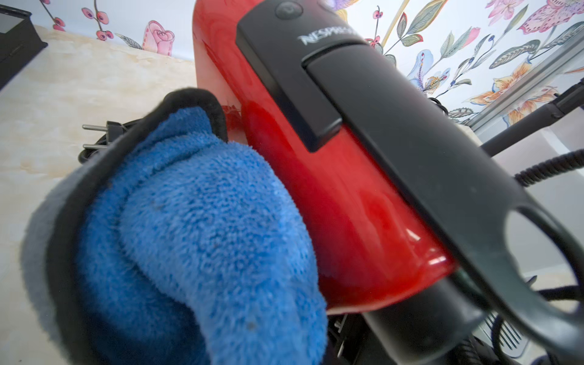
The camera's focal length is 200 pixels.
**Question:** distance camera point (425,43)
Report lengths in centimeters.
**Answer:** Roughly 45.1 cm.

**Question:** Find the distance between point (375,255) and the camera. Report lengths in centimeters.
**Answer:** Roughly 6.1 cm.

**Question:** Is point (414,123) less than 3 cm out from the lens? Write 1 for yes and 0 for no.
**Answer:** 0

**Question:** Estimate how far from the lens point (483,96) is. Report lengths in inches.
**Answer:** Roughly 24.0 in.

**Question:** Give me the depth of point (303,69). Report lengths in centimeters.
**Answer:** Roughly 7.3 cm.

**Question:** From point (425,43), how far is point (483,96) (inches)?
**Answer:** Roughly 12.8 in.

